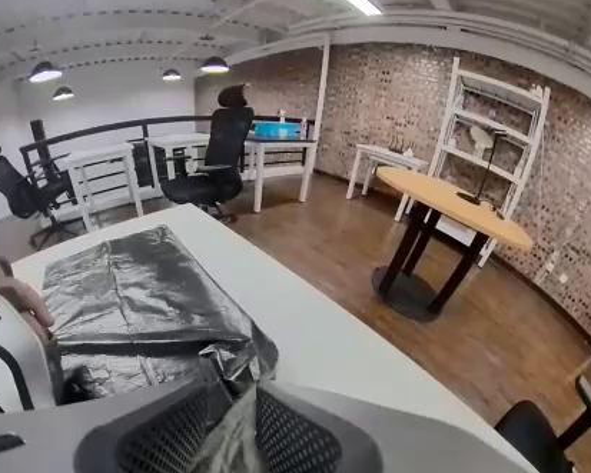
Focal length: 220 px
- The spot at pixel (156, 130) vs the spot at pixel (272, 90): how much deeper into the scene is the first? Roughly is fine. Reply in plain English.
- Looks like 0.7 m.
- What's the camera's distance to the spot at pixel (219, 229)? Roughly is fine. Reply in plain English.
- It's roughly 0.4 m from the lens.
- Give the depth of the spot at pixel (419, 332) relative to the camera. Roughly is fine. Reply in plain English.
- Maybe 1.3 m.
- Check which of the spot at pixel (213, 236) and the spot at pixel (186, 336) is farther from the camera. Reply in plain English.
- The spot at pixel (213, 236) is further away.
- Does the spot at pixel (352, 206) lie beyond 2.1 m of the camera?
- yes
- need distance the spot at pixel (272, 90) to the spot at pixel (186, 336)
Roughly is fine. Reply in plain English.
- It's about 5.3 m.
